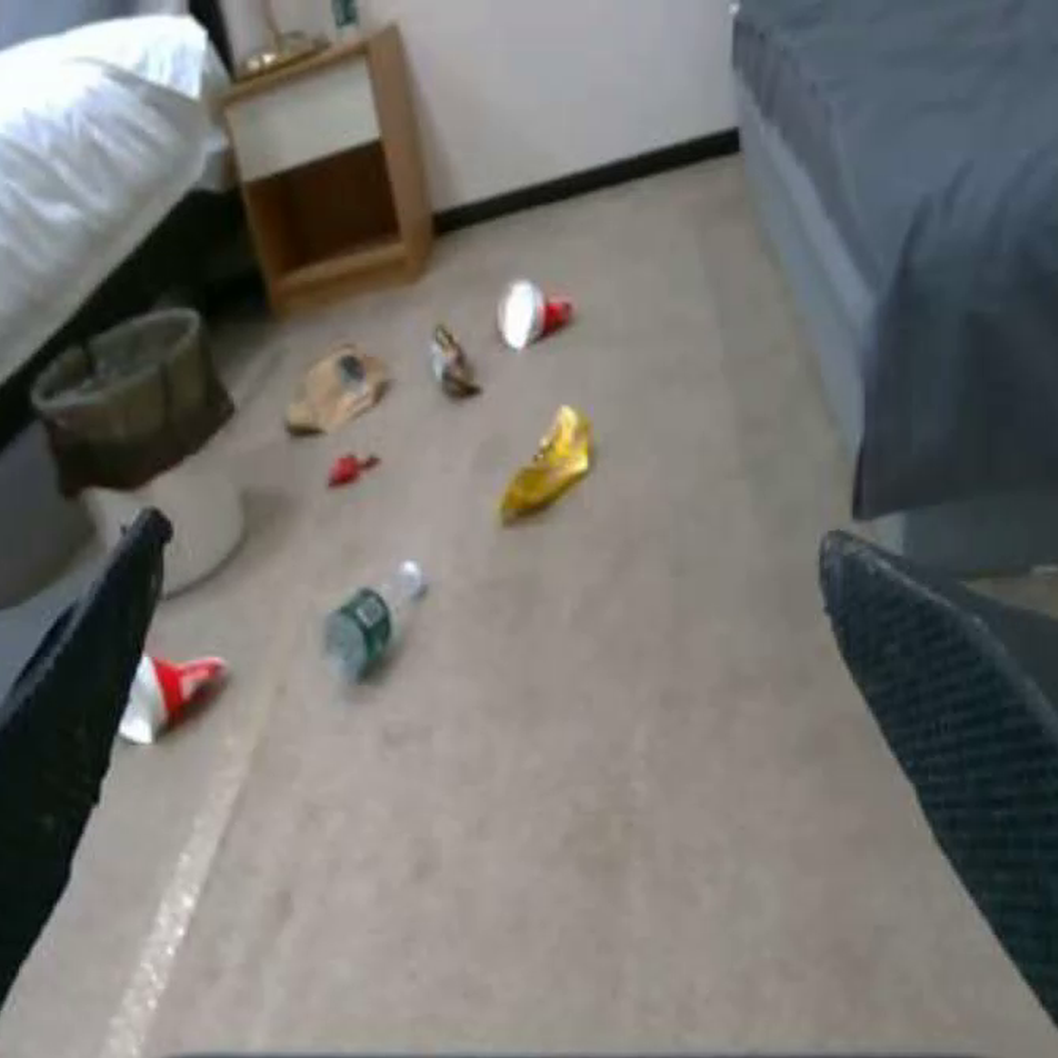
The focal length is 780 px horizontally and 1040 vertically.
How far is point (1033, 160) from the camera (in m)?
0.59
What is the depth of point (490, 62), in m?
1.97
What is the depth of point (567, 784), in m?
0.71
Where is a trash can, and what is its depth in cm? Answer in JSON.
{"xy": [128, 400], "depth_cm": 101.9}
